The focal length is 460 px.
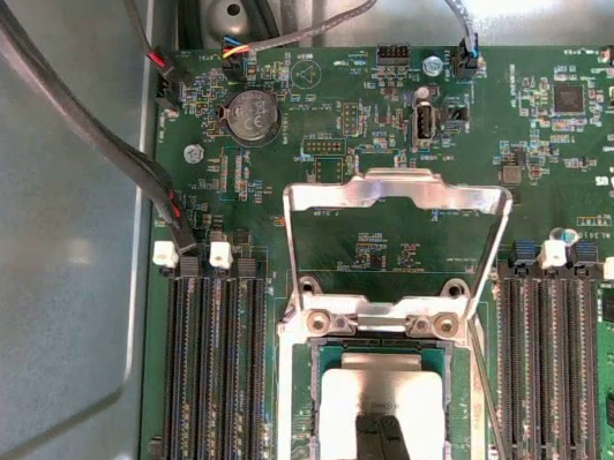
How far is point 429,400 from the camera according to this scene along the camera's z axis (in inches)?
6.27

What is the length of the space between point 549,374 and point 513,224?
0.055 metres

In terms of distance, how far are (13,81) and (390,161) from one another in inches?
4.84

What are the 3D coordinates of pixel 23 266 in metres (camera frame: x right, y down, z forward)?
(-0.072, 0.009, 0.118)

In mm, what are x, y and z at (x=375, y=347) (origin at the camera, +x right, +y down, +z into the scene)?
(25, 43, 167)

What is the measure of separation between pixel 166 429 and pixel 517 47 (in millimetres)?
200

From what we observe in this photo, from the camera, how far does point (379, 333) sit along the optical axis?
0.168 m

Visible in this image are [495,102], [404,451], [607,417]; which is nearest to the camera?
[404,451]

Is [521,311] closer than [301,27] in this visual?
Yes

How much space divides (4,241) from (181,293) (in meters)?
0.072

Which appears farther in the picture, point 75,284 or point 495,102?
point 495,102

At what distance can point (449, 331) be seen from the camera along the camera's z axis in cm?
16.4

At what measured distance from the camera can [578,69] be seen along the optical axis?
0.567 ft

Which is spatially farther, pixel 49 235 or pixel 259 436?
pixel 259 436

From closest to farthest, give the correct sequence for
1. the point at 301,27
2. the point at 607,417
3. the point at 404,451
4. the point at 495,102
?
the point at 404,451, the point at 607,417, the point at 495,102, the point at 301,27

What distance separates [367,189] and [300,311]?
67 mm

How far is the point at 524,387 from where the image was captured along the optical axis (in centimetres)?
16.3

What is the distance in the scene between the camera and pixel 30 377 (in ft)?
0.397

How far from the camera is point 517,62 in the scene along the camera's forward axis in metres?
0.175

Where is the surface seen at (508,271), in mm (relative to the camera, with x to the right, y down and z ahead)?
(72, 15, 161)

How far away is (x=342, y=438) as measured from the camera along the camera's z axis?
6.32 inches

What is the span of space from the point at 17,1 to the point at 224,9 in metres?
0.107

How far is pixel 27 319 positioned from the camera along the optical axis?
0.392ft
